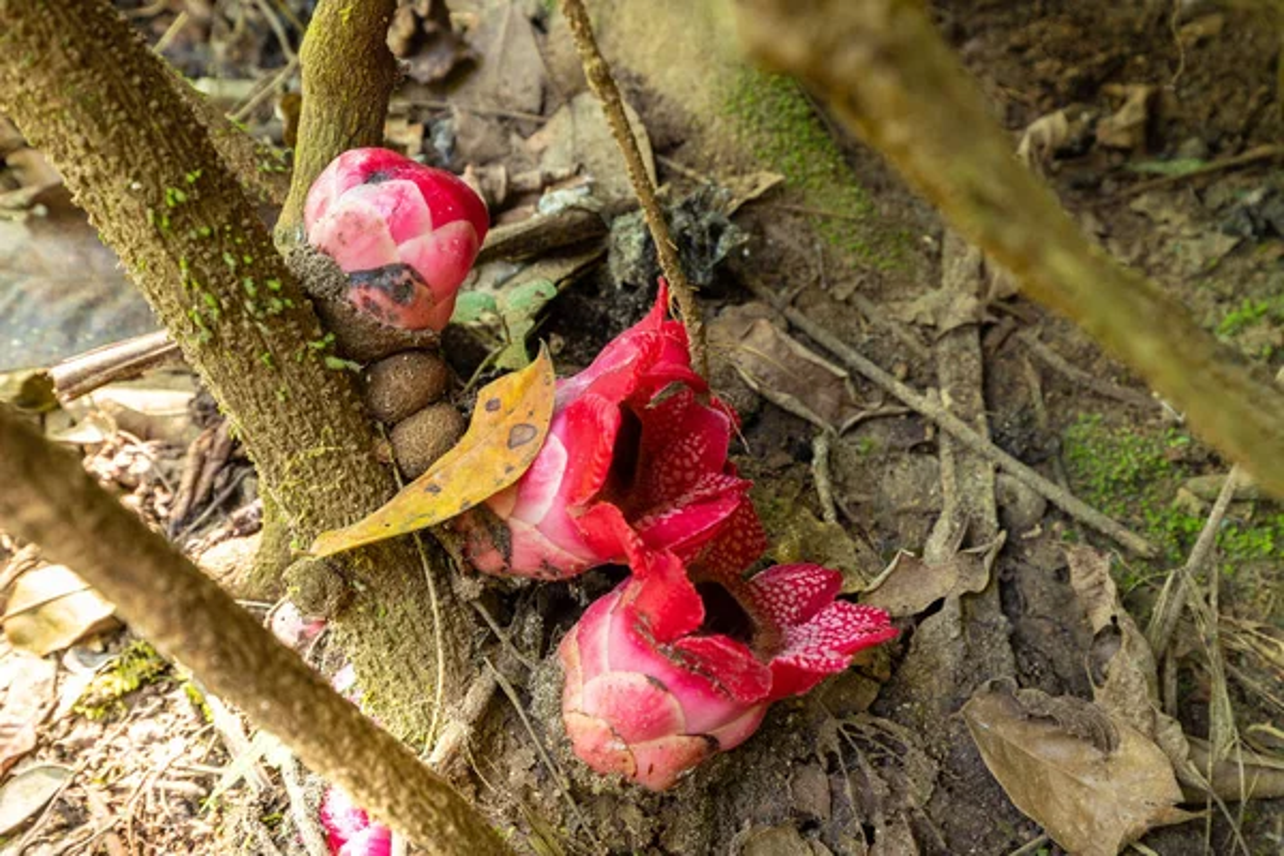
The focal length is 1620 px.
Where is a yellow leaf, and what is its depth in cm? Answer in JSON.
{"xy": [465, 463], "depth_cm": 52.5}
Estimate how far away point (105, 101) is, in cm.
47.3
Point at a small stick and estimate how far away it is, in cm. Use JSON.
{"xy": [959, 429], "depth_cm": 65.2}
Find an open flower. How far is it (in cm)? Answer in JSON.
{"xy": [700, 662], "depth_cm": 50.6}
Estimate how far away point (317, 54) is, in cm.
59.2
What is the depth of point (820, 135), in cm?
74.2
